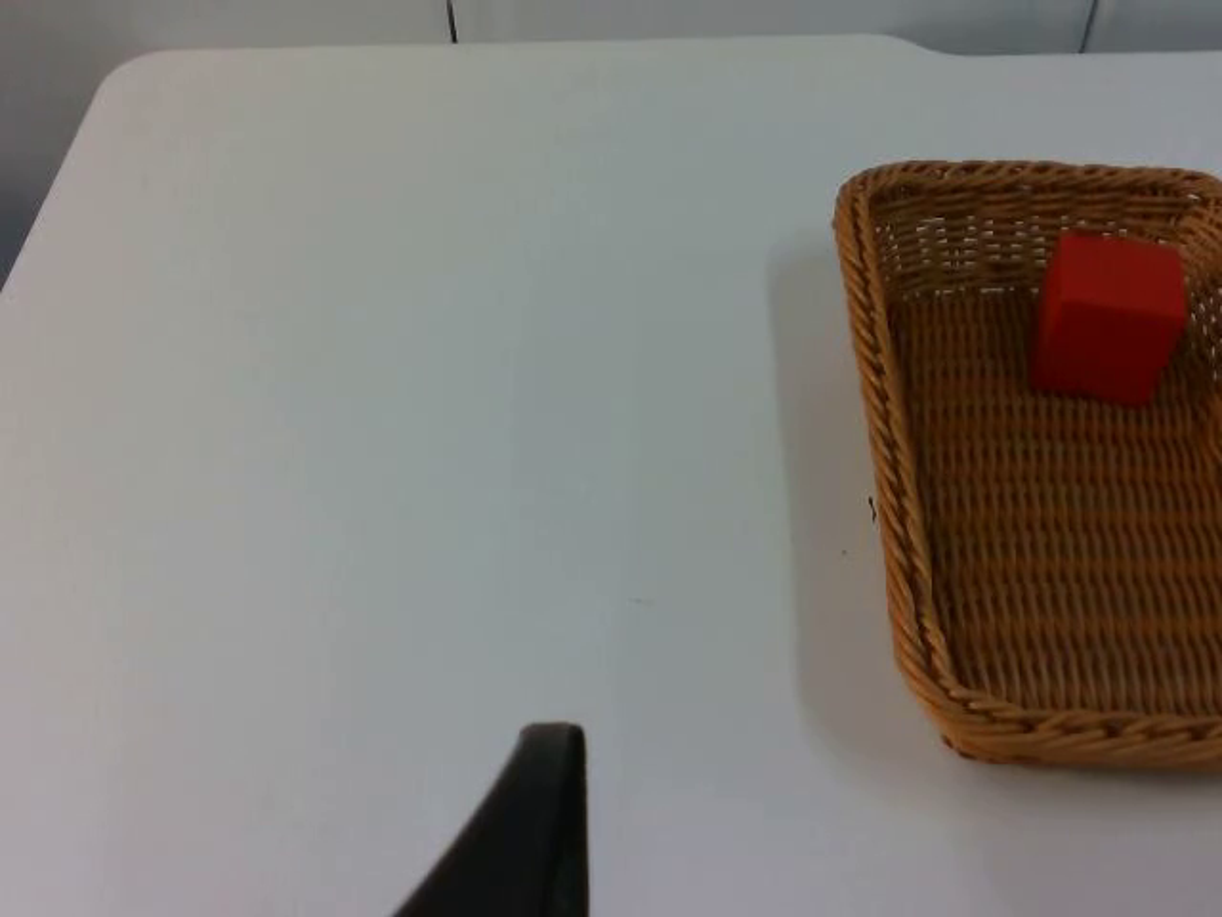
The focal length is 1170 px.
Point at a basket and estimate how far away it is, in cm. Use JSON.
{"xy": [1051, 524], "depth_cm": 47.0}
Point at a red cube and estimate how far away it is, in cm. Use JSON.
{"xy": [1114, 314], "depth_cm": 47.4}
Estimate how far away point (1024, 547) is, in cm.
46.3
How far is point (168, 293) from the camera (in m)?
0.588
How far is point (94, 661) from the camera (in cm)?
45.3
